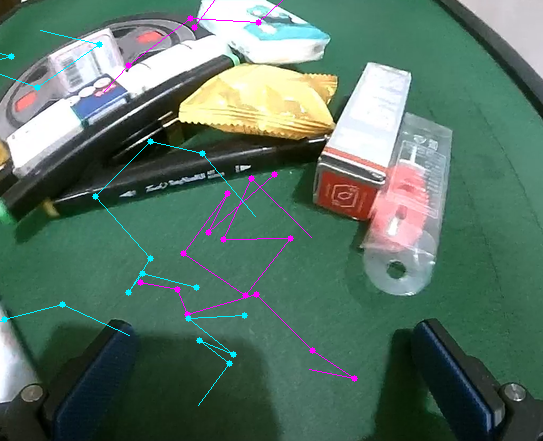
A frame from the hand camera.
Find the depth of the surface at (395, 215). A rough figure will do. 4 in
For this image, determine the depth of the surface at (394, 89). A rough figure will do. 5 in
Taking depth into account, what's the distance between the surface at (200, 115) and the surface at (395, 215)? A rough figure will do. 3 in
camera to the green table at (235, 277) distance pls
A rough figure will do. 5 in
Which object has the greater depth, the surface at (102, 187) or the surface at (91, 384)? the surface at (102, 187)
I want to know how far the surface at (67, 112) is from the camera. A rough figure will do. 5 in
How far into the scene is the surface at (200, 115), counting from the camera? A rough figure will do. 5 in
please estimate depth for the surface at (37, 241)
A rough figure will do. 5 in
